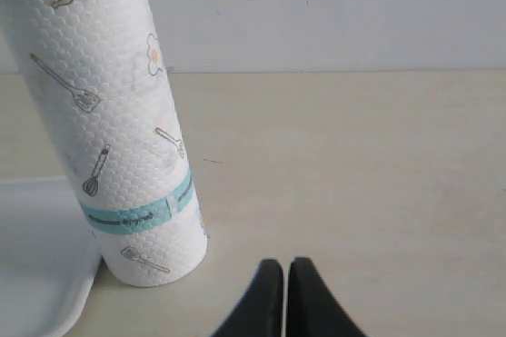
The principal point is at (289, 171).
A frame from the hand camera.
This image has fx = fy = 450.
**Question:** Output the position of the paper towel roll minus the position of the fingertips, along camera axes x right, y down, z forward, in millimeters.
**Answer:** (-106, -104, 110)

